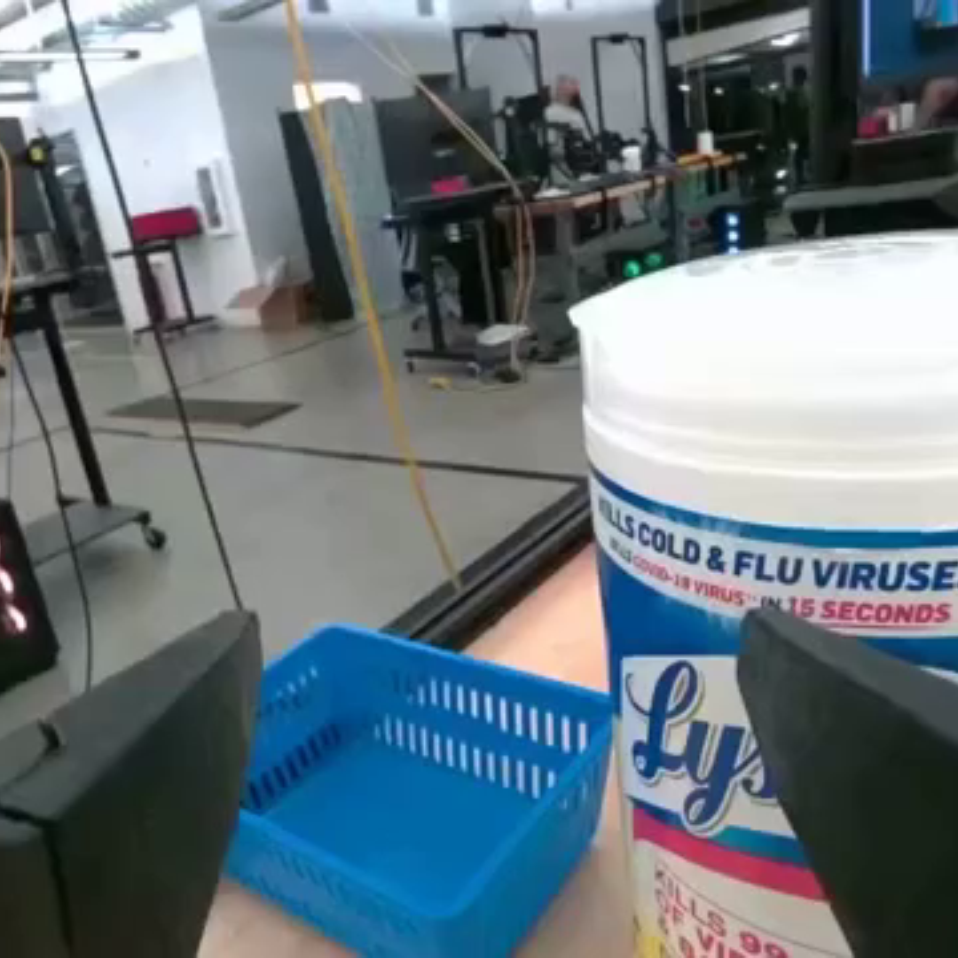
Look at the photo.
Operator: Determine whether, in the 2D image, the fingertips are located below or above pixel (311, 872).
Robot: above
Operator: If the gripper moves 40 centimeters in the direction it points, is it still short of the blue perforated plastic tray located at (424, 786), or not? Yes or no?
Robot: no
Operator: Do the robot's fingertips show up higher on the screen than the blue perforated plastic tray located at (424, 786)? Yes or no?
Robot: yes
